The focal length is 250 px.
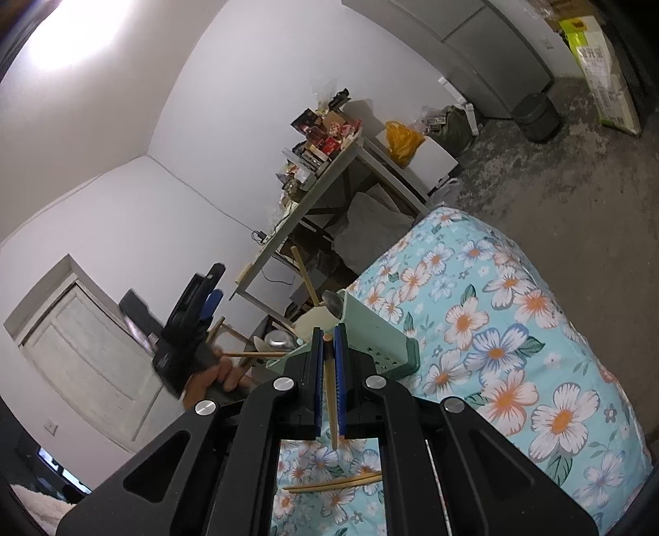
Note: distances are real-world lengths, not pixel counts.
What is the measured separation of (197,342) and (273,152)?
7.735 feet

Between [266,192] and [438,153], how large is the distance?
1.703 meters

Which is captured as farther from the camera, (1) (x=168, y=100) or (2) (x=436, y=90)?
(1) (x=168, y=100)

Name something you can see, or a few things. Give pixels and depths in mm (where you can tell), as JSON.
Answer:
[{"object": "holder", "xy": [371, 342], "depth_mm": 292}, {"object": "single light-brown wooden chopstick", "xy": [330, 388]}, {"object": "turquoise flowered cloth", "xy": [515, 371], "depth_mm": 182}]

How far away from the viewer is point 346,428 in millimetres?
65

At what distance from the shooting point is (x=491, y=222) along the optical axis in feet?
3.355

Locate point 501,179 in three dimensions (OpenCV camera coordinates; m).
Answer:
(0.971, -0.516, 1.091)

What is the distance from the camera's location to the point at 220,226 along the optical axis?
2556mm

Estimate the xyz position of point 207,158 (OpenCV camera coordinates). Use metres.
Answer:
(-1.290, -1.237, 2.338)

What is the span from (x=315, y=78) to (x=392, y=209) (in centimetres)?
139.1

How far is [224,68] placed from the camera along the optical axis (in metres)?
1.736

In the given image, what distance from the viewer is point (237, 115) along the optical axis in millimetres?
2034

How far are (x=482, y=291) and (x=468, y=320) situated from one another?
43 millimetres

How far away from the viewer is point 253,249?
8.734 ft

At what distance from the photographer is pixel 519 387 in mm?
169

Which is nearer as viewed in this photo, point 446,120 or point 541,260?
point 541,260

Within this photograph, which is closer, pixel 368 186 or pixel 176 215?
pixel 368 186

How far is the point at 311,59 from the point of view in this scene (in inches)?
64.41
